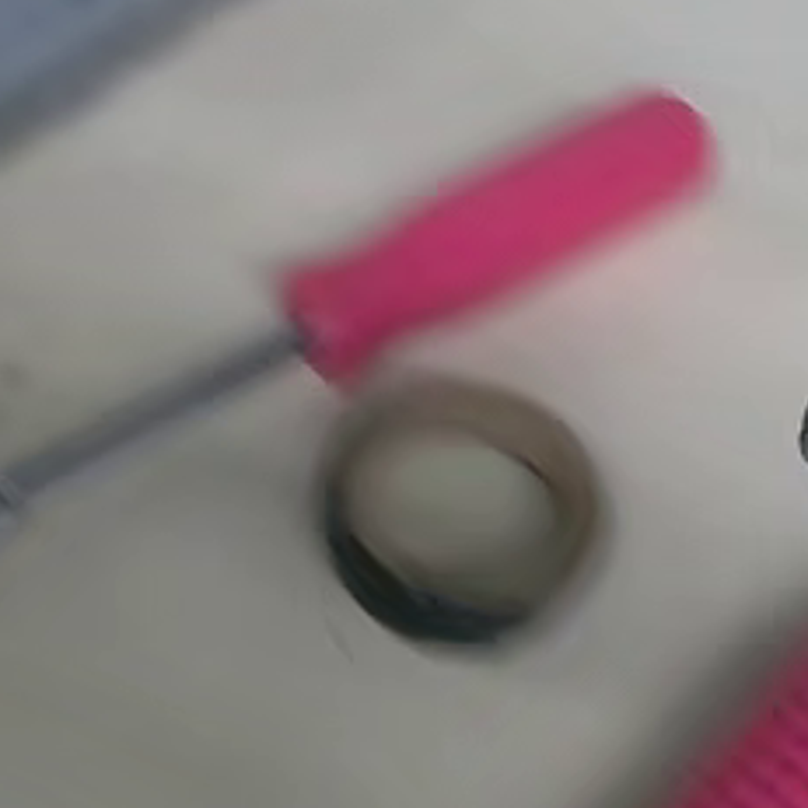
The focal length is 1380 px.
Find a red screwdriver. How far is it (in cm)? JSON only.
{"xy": [557, 197], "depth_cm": 22.8}
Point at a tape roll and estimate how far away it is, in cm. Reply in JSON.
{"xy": [435, 592], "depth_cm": 19.8}
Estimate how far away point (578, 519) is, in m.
0.21
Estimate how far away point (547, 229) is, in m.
0.23
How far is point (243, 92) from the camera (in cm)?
25.9
